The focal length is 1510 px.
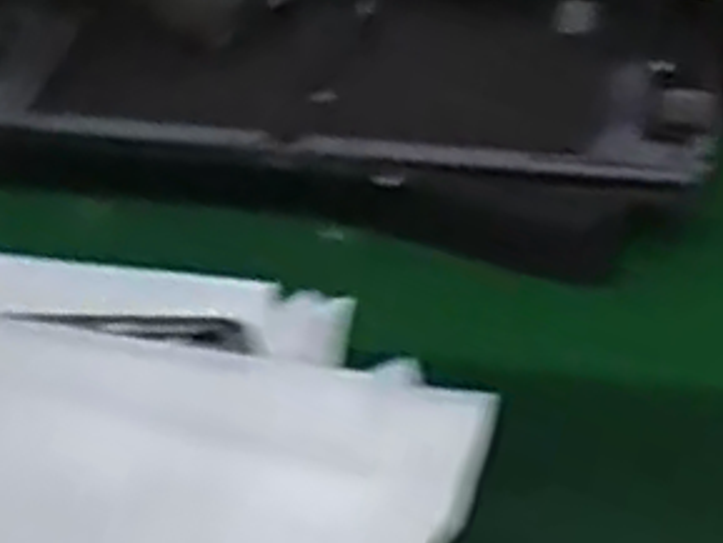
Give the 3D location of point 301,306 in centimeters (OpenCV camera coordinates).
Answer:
(-1.3, 0.8, 33.4)

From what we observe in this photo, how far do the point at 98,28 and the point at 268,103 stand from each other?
6.5cm

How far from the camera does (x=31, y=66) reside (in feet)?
1.638

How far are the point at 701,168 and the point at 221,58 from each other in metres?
0.167

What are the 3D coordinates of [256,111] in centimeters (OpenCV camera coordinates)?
(-3.4, -5.2, 49.3)

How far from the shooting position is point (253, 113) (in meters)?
0.492

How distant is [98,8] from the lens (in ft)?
1.676

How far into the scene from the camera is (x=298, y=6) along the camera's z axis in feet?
1.663

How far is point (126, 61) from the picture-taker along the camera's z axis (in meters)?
0.499

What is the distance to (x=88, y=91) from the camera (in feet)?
1.630

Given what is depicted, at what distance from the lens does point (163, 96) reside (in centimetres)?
49.3

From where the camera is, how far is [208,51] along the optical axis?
1.642ft

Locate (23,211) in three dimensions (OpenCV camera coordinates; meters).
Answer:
(-0.106, -0.019, 0.477)

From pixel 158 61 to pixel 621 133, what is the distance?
0.157 metres

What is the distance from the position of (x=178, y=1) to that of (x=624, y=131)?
0.161 meters

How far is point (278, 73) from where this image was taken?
0.498 metres
